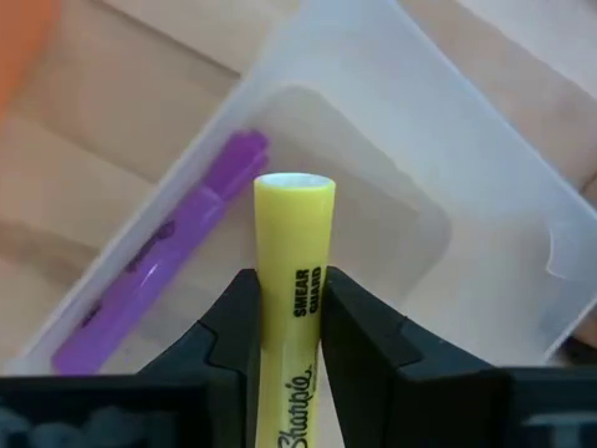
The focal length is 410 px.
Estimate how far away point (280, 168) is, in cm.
17.4
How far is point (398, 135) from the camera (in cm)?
17.9
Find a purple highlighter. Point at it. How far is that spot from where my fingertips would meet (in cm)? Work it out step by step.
Where the fingertips would meet: pixel (296, 290), depth ≈ 10.9 cm
Purple highlighter: pixel (131, 294), depth ≈ 15.7 cm
Ahead = object depth - fingertip depth = 15.7 - 10.9 = 4.8 cm
Right of the fingertips ≈ -5.9 cm
Down from the fingertips ≈ 1.0 cm
Distance = √(ahead² + right² + down²) = √(4.8² + (-5.9)² + 1.0²) = 7.7 cm
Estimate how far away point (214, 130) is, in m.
0.169
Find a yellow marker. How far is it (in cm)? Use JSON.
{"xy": [294, 194], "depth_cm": 8.3}
